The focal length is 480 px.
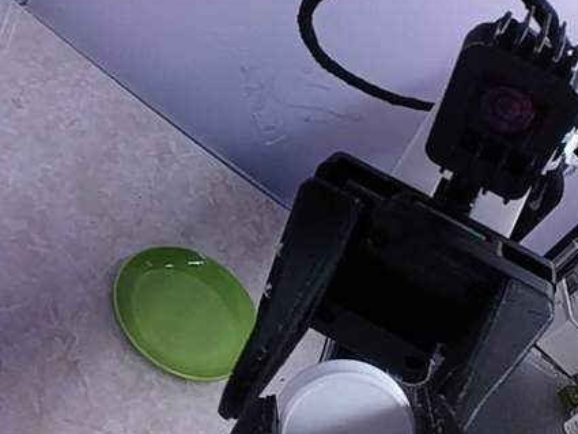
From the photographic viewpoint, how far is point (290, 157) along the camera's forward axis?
74.6 centimetres

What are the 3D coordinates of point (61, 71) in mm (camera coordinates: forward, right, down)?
(609, -326, -198)

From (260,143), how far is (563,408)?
69.3 centimetres

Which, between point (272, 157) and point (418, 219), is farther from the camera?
point (272, 157)

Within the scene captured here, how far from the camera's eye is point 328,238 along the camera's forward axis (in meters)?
0.147

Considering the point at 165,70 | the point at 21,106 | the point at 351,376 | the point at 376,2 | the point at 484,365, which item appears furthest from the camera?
the point at 165,70

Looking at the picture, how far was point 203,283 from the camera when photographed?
0.489 m

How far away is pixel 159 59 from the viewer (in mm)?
725

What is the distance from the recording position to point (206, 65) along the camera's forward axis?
710 millimetres

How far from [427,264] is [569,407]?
2.526 feet

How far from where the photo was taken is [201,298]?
476mm

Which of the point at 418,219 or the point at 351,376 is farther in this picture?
the point at 418,219

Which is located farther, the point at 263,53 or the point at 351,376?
the point at 263,53

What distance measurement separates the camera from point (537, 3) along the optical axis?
116 millimetres

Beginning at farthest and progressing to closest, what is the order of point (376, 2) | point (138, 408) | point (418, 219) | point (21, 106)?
point (376, 2) > point (21, 106) > point (138, 408) > point (418, 219)

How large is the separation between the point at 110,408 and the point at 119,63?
1.922 ft

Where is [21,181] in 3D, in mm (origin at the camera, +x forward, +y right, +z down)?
(449, -280, -32)

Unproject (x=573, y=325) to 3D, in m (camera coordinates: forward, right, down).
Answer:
(0.740, 0.500, 0.205)

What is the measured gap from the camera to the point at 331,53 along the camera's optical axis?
644 mm

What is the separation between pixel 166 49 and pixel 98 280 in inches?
16.94

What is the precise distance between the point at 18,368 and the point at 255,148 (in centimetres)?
51.1

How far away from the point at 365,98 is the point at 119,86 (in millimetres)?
363

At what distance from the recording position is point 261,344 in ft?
0.434
